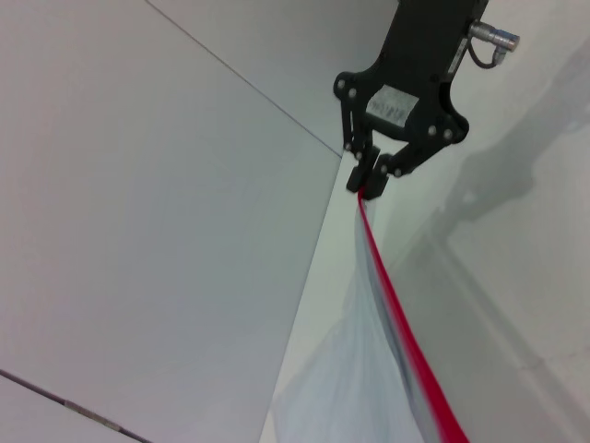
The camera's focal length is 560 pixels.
Relative to the camera, the point at x=467, y=394 sits at a depth of 13.6 inches.
The depth gap between the point at x=586, y=365 and the farther point at x=88, y=151 is 8.0 inches.
The scene depth at the point at x=76, y=24 is 21.2 inches.
